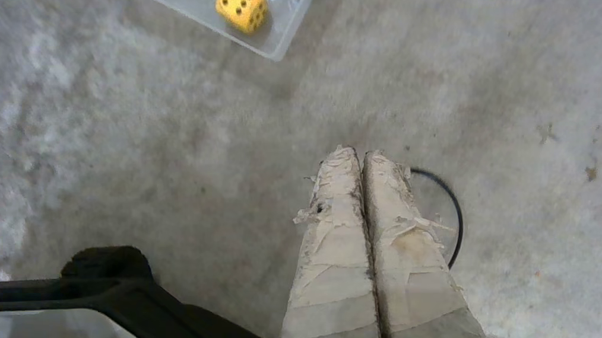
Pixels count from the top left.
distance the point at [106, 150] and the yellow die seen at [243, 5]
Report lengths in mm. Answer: 293 millimeters.
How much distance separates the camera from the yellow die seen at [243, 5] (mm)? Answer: 507 millimeters.
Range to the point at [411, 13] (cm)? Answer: 52.8 centimeters.
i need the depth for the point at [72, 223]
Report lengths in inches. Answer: 23.5 inches.
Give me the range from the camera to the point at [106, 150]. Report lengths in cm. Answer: 58.6 centimeters.
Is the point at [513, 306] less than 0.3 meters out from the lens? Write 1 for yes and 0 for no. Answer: 0
